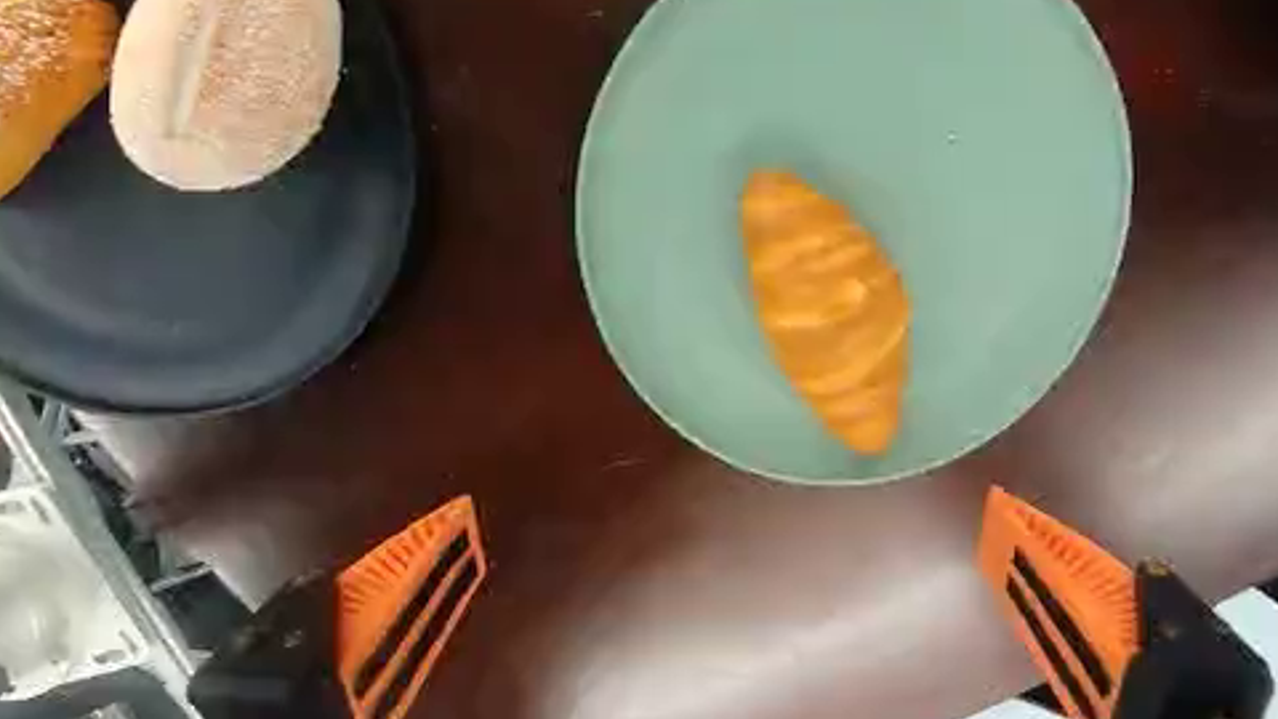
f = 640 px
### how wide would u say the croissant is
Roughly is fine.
approximately 0.06 m

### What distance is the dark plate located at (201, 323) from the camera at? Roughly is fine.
approximately 0.30 m

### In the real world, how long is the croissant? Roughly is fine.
approximately 0.14 m

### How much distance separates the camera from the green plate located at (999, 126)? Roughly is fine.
approximately 0.29 m

